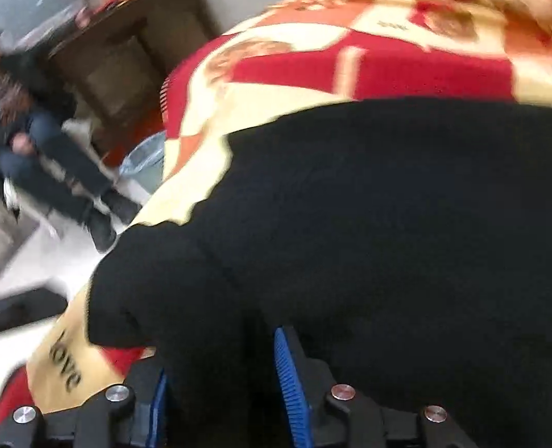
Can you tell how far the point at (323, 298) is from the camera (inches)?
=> ~5.0 inches
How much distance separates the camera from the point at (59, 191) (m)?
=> ~1.124 metres
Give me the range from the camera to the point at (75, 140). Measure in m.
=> ~1.174 metres
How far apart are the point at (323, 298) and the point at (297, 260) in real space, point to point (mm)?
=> ~23 millimetres
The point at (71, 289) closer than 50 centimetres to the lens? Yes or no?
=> No
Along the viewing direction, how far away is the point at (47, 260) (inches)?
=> ~52.6 inches
